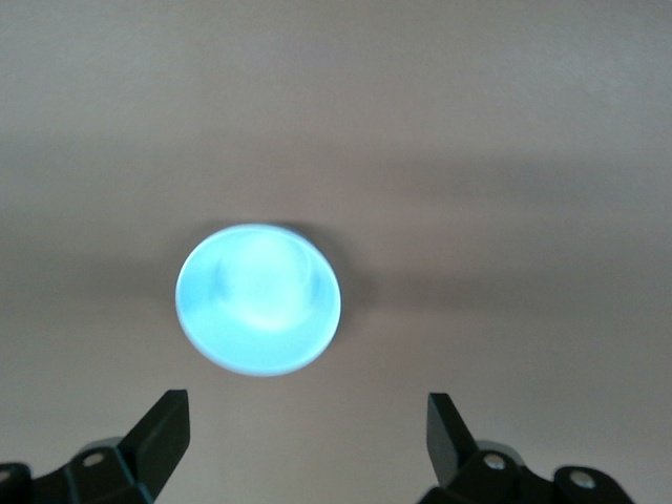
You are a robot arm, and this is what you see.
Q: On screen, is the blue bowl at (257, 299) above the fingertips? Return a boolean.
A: true
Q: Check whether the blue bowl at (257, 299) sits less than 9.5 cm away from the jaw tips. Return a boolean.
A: false
